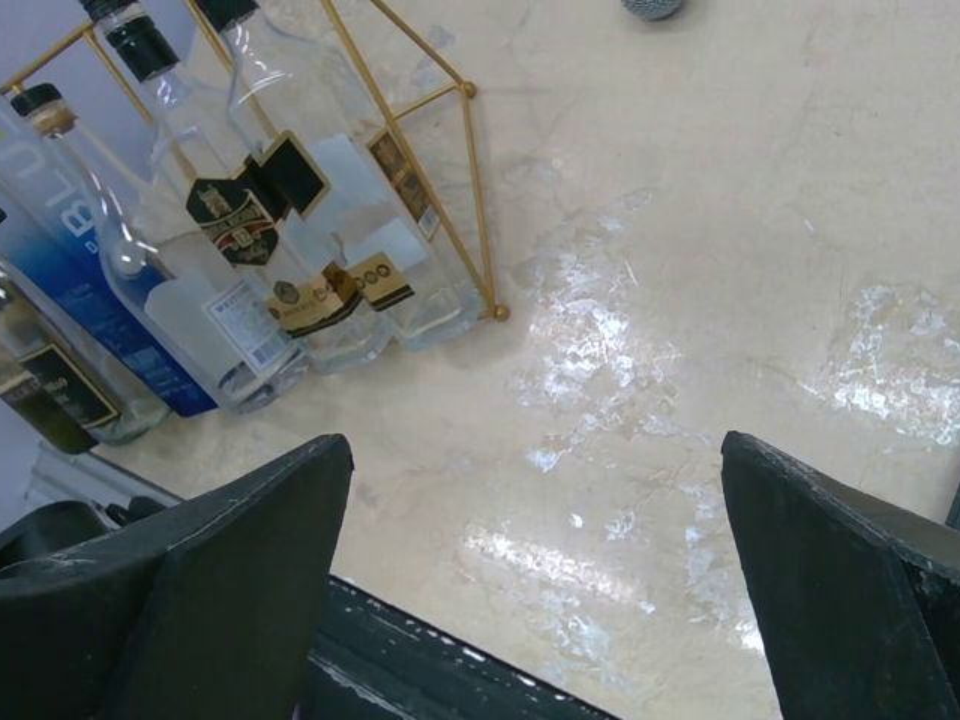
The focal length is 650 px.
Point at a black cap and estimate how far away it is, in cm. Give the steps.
Position in the image: (32, 98)
Opposite edges: (13, 109), (56, 87)
Span in pixels = sqrt((56 - 13)^2 + (109 - 87)^2) = 48 px
Physical span: about 2.9 cm
Depth = focal length * physical span / span in pixels = 650 * 2.9 / 48 = 39.3 cm
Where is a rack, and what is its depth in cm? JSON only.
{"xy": [461, 86], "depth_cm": 52.1}
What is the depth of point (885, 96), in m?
0.383
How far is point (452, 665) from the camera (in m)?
0.457
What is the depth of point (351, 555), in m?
0.515
